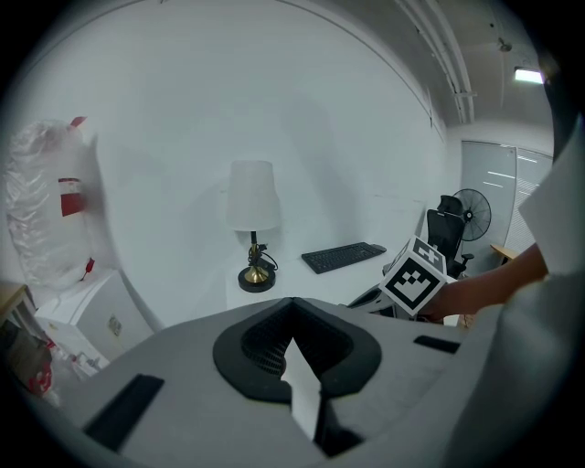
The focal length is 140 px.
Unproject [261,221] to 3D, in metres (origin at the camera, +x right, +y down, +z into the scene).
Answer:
(-0.073, -0.027, 0.336)

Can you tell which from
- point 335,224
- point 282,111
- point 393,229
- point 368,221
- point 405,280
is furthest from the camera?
point 393,229

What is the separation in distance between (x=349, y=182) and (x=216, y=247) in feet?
2.146

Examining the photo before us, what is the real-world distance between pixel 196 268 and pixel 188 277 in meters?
0.054

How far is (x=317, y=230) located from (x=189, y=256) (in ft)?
1.745

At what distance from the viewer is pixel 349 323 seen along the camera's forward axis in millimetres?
67

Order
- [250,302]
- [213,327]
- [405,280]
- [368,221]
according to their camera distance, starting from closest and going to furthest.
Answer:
[213,327], [405,280], [250,302], [368,221]

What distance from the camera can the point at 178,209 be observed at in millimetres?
370

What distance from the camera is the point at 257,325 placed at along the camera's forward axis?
6.8cm

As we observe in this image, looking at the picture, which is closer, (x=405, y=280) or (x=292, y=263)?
(x=405, y=280)

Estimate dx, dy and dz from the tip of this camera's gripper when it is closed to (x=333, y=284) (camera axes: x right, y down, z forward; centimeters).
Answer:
(14.1, 13.4, 35.3)

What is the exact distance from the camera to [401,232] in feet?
3.428

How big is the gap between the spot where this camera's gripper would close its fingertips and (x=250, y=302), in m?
0.329

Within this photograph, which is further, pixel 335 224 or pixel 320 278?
pixel 335 224

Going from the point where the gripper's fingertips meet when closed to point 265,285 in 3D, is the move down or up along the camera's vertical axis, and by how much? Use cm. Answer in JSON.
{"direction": "down", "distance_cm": 12.1}

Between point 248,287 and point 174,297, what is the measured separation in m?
0.347

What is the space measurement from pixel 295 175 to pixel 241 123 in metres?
0.267

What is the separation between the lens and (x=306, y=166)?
514 mm

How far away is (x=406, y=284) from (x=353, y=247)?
2.022 feet

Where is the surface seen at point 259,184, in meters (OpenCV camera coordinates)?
(-0.080, -0.119, 0.324)

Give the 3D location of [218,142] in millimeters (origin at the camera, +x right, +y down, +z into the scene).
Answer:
(-235, -289, 364)

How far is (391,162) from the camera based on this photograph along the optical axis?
0.738 meters

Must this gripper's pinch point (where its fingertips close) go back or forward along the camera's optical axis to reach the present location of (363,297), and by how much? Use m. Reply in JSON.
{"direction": "forward", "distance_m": 0.134}

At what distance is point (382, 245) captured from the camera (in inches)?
36.57

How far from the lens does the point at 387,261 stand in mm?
611

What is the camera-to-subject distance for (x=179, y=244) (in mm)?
397

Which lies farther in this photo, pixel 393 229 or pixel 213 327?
pixel 393 229
